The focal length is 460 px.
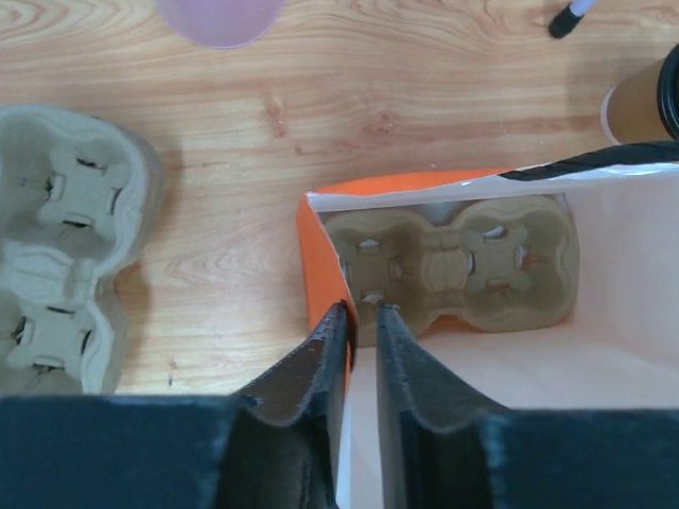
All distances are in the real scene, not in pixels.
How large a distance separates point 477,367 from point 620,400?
0.088 m

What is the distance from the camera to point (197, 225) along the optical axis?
38.3cm

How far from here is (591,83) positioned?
0.405 meters

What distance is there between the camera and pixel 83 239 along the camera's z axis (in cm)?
32.9

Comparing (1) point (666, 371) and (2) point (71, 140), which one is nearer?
(1) point (666, 371)

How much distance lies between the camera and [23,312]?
0.342 metres

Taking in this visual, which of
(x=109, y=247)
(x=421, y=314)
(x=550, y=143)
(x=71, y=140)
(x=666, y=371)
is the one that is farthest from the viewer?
(x=550, y=143)

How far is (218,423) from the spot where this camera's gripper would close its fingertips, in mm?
117

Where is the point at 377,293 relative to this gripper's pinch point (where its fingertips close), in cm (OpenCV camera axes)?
(2.5, 1.4, 23.7)

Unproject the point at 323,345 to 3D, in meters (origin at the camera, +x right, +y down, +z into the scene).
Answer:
(-0.004, 0.021, 0.105)

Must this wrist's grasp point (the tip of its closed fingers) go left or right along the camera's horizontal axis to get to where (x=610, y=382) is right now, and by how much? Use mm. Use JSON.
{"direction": "right", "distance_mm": 153}

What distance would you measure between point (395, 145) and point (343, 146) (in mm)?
45

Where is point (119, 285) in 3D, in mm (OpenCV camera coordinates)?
(-178, 25, 381)

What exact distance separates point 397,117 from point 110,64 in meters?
0.230

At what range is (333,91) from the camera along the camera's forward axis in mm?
383

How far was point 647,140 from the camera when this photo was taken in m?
0.363

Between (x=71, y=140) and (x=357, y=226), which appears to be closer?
(x=71, y=140)

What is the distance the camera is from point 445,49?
389 mm

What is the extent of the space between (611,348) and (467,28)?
0.932 ft

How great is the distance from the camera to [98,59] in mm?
363

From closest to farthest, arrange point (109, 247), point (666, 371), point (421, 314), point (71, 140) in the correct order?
point (666, 371), point (71, 140), point (109, 247), point (421, 314)

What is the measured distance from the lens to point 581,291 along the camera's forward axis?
1.144 feet

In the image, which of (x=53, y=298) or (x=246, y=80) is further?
(x=246, y=80)

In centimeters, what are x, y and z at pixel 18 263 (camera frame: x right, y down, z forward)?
(-20.5, 0.6, 30.2)

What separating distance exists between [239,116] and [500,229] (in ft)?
0.761

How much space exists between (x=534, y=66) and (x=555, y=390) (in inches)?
11.32

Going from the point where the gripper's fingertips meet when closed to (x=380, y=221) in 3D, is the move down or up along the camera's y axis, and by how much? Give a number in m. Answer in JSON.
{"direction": "up", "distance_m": 0.046}
